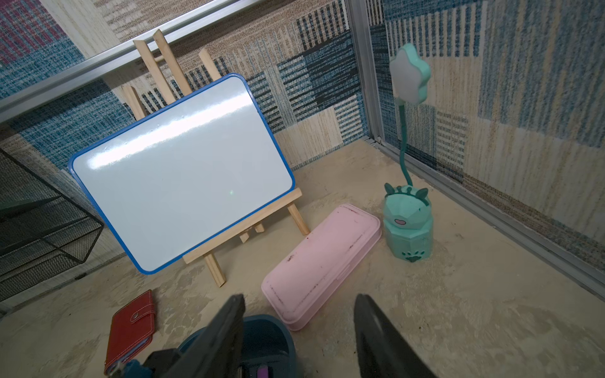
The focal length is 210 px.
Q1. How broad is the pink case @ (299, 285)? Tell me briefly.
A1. The pink case @ (299, 285): about 8.8 centimeters.

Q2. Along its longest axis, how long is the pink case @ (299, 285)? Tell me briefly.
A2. around 19.9 centimeters

